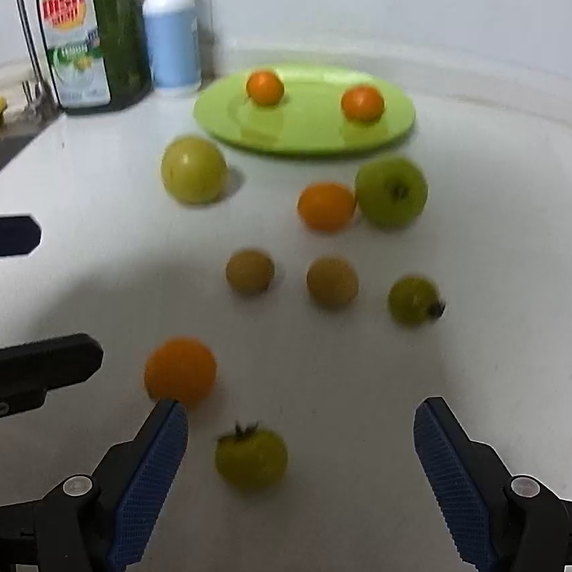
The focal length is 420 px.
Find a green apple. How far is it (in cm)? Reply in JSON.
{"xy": [389, 187], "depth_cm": 25.7}
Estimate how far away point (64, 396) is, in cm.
19.2
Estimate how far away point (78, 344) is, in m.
0.113
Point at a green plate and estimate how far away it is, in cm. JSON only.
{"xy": [307, 124], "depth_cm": 38.2}
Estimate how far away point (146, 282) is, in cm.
24.7
